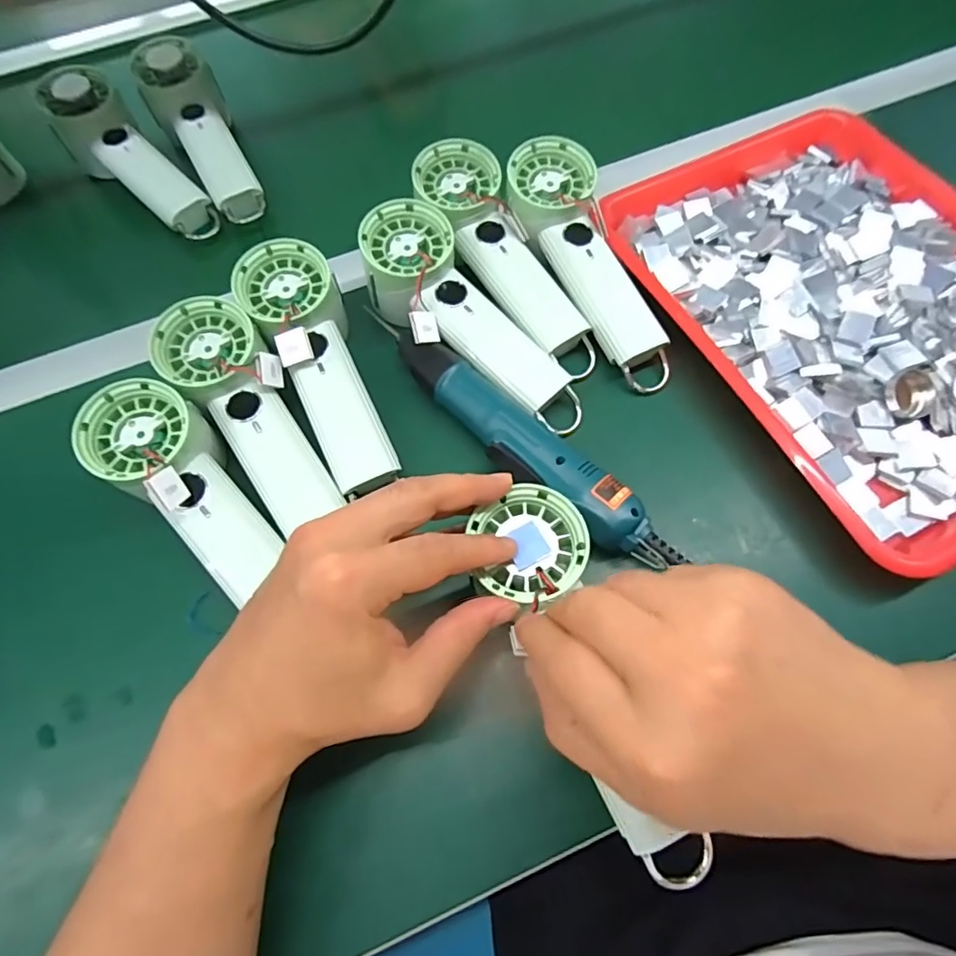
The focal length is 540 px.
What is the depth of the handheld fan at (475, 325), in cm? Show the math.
Endpoints: (383, 202), (562, 435)
Physical size ≈ 20.4 cm
Size in the image = √((562 − 383)² + (435 − 202)²) = 294 px
Depth = focal length × physical size / size in the image = 540 × 20.4 / 294 = 37.5 cm
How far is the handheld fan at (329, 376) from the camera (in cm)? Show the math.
Endpoints: (260, 242), (391, 482)
Physical size ≈ 17.7 cm
Size in the image = √((391 − 260)² + (482 − 242)²) = 273 px
Depth = focal length × physical size / size in the image = 540 × 17.7 / 273 = 35.0 cm
